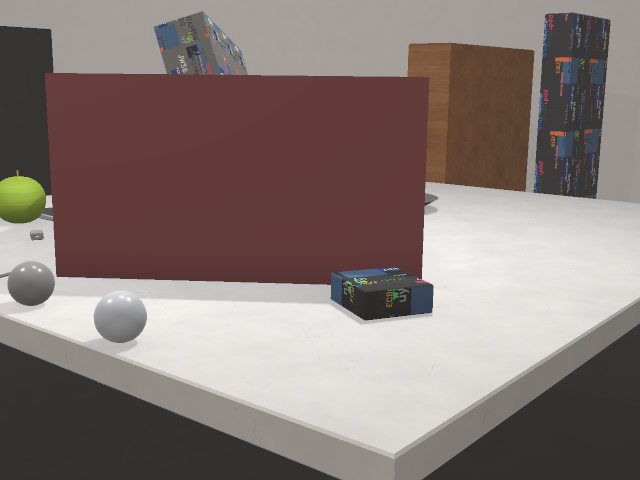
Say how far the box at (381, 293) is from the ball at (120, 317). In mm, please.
235

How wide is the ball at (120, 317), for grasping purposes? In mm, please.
41

